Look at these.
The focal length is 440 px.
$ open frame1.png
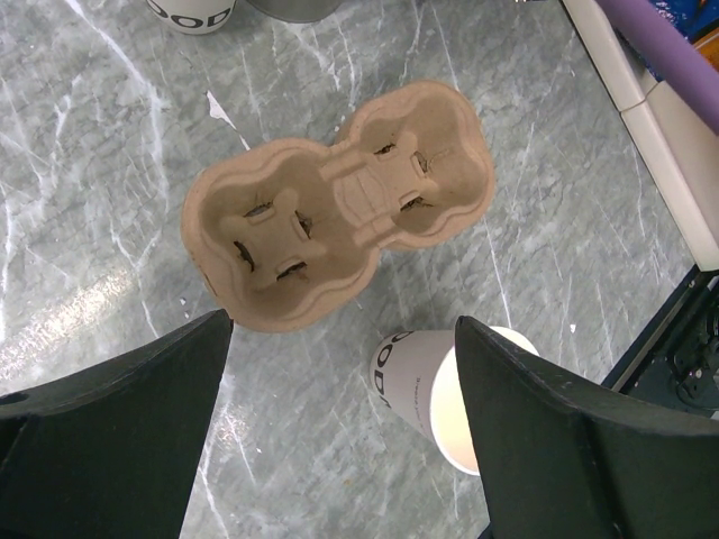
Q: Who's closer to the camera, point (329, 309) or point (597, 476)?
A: Point (597, 476) is the nearer one.
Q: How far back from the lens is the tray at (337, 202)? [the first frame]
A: It's 273 millimeters away.
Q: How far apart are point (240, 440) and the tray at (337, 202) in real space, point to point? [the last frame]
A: About 181 millimeters apart.
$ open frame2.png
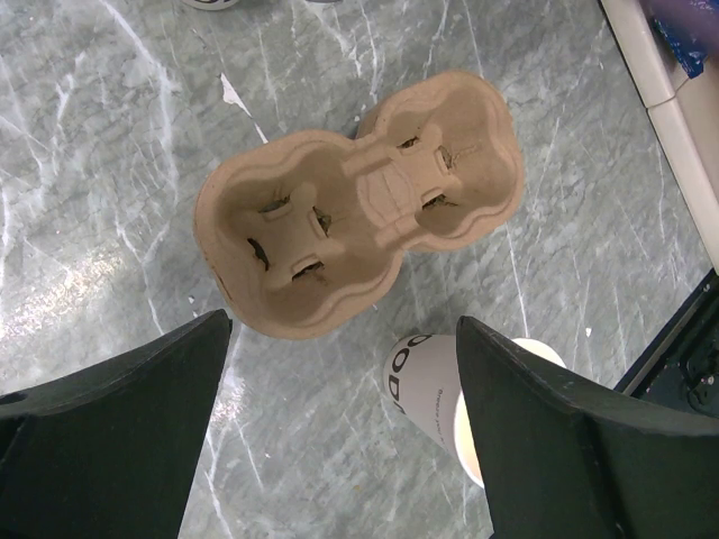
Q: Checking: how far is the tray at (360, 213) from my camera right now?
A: 260 millimeters, roughly.
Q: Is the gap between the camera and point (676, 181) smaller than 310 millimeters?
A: No
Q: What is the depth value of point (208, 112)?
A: Maybe 282 millimeters.
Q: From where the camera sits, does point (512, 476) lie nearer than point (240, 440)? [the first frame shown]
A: Yes
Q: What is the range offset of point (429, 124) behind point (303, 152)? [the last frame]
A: About 77 millimeters further away.
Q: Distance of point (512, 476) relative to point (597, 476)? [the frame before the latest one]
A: About 36 millimeters.
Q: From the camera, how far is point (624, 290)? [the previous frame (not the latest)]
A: I'd say 478 millimeters.
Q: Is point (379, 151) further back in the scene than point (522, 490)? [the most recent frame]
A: Yes
